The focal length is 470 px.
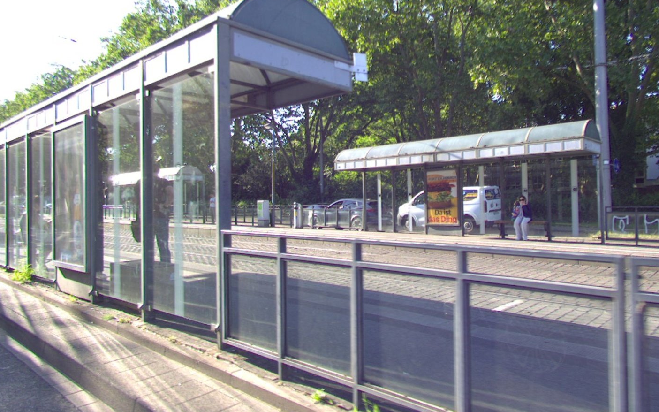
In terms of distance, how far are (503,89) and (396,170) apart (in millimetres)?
6954

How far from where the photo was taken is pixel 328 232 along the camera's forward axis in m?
19.1

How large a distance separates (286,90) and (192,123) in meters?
2.26

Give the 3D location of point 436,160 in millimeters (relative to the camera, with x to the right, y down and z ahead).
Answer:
(3170, -1289, 13592)

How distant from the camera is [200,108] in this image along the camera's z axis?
7.02 meters

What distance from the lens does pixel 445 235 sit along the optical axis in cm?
1520

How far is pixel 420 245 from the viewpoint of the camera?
12.8 metres

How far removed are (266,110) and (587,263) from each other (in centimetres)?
774

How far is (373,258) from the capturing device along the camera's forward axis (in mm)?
12345

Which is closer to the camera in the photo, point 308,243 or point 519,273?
point 519,273

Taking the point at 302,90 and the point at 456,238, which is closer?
the point at 302,90

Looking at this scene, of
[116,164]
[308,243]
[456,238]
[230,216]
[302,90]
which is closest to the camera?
[230,216]

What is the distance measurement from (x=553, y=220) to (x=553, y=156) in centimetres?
176

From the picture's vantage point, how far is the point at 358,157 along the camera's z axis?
16.0 m

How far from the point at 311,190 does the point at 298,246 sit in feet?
74.1

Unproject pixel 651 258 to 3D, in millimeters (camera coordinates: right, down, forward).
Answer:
(6349, 1009, 8906)

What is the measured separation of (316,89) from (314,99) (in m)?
0.13

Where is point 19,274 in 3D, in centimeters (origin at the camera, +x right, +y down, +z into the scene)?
(-535, 114, 846)

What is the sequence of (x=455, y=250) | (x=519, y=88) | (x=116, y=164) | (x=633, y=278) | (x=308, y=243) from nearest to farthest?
(x=116, y=164), (x=633, y=278), (x=455, y=250), (x=308, y=243), (x=519, y=88)

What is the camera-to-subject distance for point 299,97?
18.0 feet

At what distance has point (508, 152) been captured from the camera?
1213cm

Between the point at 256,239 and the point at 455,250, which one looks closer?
the point at 455,250

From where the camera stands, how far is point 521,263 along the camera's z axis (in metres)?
10.5
